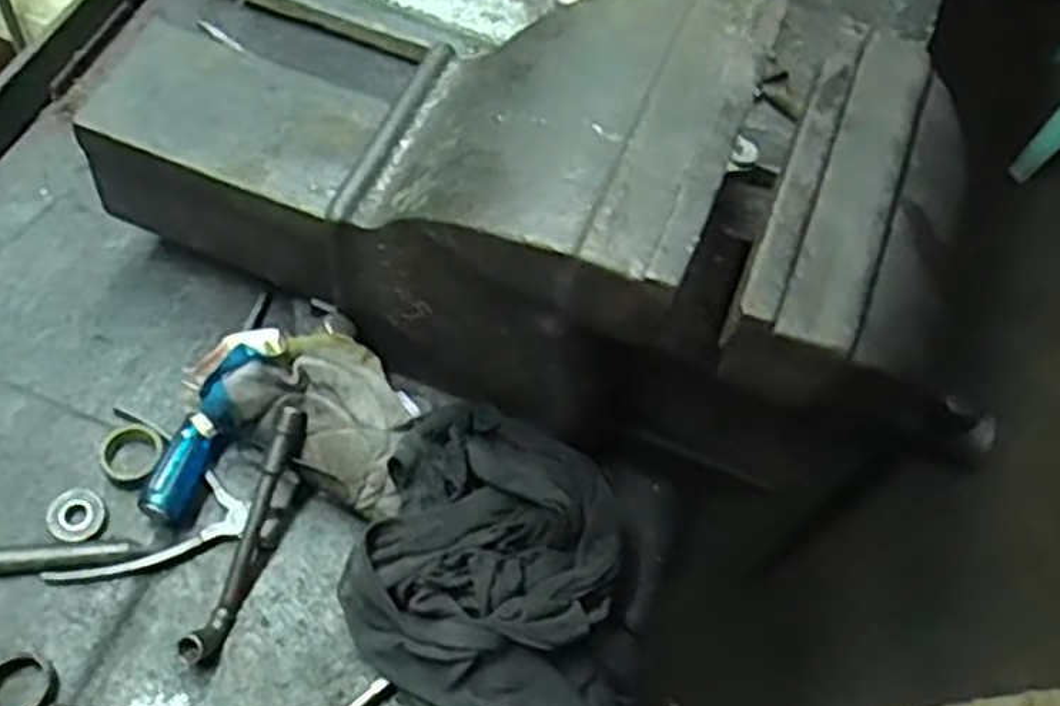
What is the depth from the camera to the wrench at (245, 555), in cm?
56.7
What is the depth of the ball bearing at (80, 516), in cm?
59.7
